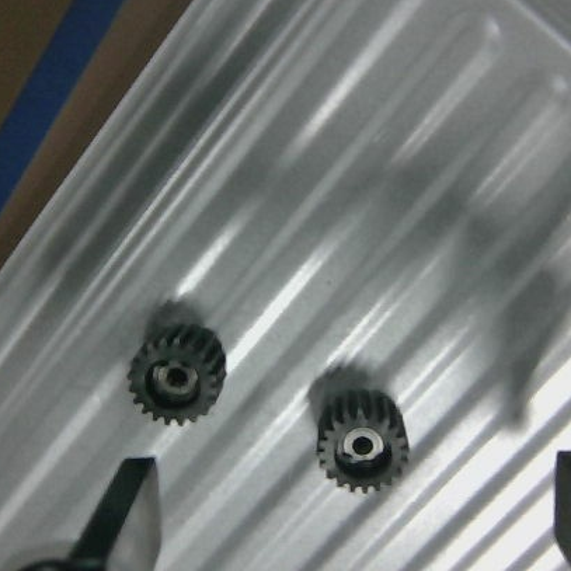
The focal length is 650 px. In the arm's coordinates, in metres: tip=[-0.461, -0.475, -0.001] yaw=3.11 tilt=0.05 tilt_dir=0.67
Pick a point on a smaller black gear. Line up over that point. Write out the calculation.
Smaller black gear: at (178, 371)
Where the gripper would land: (352, 469)
Gap right in the picture ~ -0.042 m
Gap up in the picture ~ 0.026 m
Picture right, in the arm's axes = (cos(yaw), sin(yaw)) = (cos(3.11), sin(3.11)) = (-1.000, 0.032)
Picture up, in the arm's axes = (-sin(yaw), cos(yaw)) = (-0.032, -1.000)
Move = gap right * picture right + gap up * picture up = -0.042 * (-1.000, 0.032) + 0.026 * (-0.032, -1.000) = (0.041, -0.027) m
New position = tip + move = (-0.461, -0.475) + (0.041, -0.027) = (-0.420, -0.502) m
Distance to move = sqrt(0.041**2 + (-0.027)**2) = 0.049 m
Already lined up (within 0.02 m)? 0.049 >= 0.02, so no
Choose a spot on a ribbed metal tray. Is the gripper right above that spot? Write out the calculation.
Ribbed metal tray: at (431, 153)
Where the gripper would land: (352, 469)
Gap right in the picture ~ 0.019 m
Gap up in the picture ~ 0.077 m
Picture right, in the arm's axes = (cos(yaw), sin(yaw)) = (cos(3.11), sin(3.11)) = (-1.000, 0.032)
Picture up, in the arm's axes = (-sin(yaw), cos(yaw)) = (-0.032, -1.000)
Move = gap right * picture right + gap up * picture up = 0.019 * (-1.000, 0.032) + 0.077 * (-0.032, -1.000) = (-0.021, -0.076) m
New position = tip + move = (-0.461, -0.475) + (-0.021, -0.076) = (-0.482, -0.551) m
Distance to move = sqrt((-0.021)**2 + (-0.076)**2) = 0.079 m
Lined up (within 0.02 m)? 0.079 >= 0.02, so no
